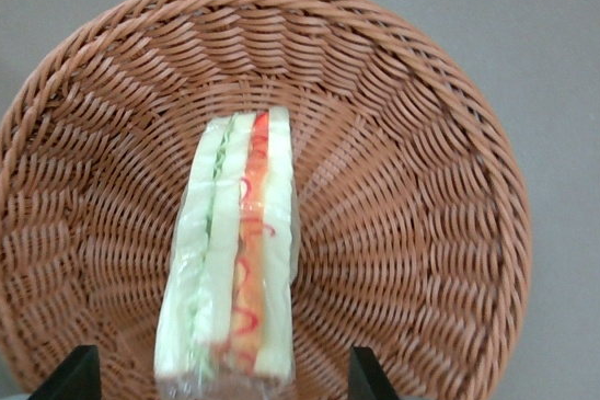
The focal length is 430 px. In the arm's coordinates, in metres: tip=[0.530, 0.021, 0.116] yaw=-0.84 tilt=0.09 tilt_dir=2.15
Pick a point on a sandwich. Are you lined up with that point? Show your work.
Sandwich: at (234, 266)
Spot straight below the gripper: (227, 353)
Gap right in the image ≈ 0.002 m
Gap up in the image ≈ 0.032 m
Image right, in the arm's axes = (cos(yaw), sin(yaw)) = (cos(-0.84), sin(-0.84)) = (0.667, -0.745)
Image up, in the arm's axes = (-sin(yaw), cos(yaw)) = (0.745, 0.667)
Move = gap right * image right + gap up * image up = 0.002 * (0.667, -0.745) + 0.032 * (0.745, 0.667) = (0.025, 0.020) m
New position = tip + move = (0.530, 0.021) + (0.025, 0.020) = (0.555, 0.041) m
Length of the move = sqrt(0.025^2 + 0.020^2) = 0.032 m
Lined up (within 0.02 m)? 0.032 >= 0.02, so no
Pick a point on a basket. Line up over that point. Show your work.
Basket: at (399, 168)
Spot straight below the gripper: (227, 353)
Gap right in the image ≈ 0.086 m
Gap up in the image ≈ 0.066 m
Image right, in the arm's axes = (cos(yaw), sin(yaw)) = (cos(-0.84), sin(-0.84)) = (0.667, -0.745)
Image up, in the arm's axes = (-sin(yaw), cos(yaw)) = (0.745, 0.667)
Move = gap right * image right + gap up * image up = 0.086 * (0.667, -0.745) + 0.066 * (0.745, 0.667) = (0.107, -0.020) m
New position = tip + move = (0.530, 0.021) + (0.107, -0.020) = (0.637, 0.001) m
Length of the move = sqrt(0.107^2 + (-0.020)^2) = 0.109 m
Lined up already (within 0.02 m)? 0.109 >= 0.02, so no
